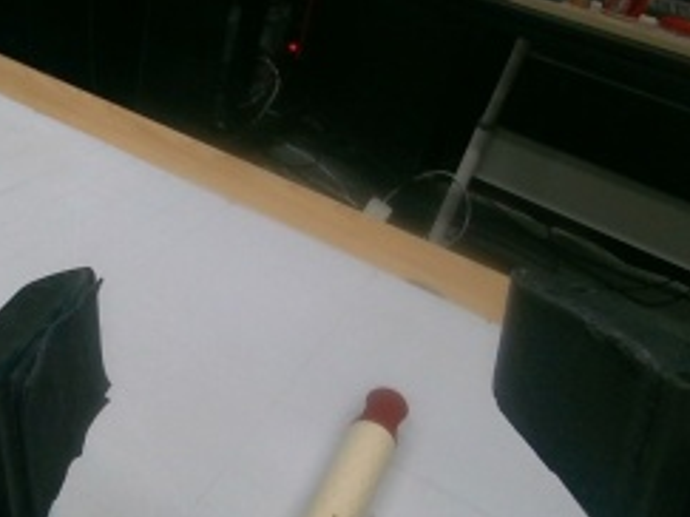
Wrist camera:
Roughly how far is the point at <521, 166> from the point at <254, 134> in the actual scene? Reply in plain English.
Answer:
The direct distance between the point at <521, 166> and the point at <254, 134> works out to 2.6 feet.
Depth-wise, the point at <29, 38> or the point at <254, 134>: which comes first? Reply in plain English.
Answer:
In this photo, of the point at <29, 38> and the point at <254, 134>, the one closer to the camera is the point at <29, 38>.
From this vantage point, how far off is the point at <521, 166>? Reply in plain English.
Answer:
The distance between the lens and the point at <521, 166> is 5.4 feet.
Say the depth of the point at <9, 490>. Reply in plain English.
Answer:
The distance from the camera to the point at <9, 490> is 0.2 feet.
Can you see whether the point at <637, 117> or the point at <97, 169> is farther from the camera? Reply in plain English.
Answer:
Given the point at <637, 117> and the point at <97, 169>, the farther one from the lens is the point at <637, 117>.
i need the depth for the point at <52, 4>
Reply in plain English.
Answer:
The point at <52, 4> has a depth from the camera of 4.6 feet.
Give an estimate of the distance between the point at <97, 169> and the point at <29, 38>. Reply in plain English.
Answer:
Measured in 3D, the distance from the point at <97, 169> to the point at <29, 38> is 3.9 feet.
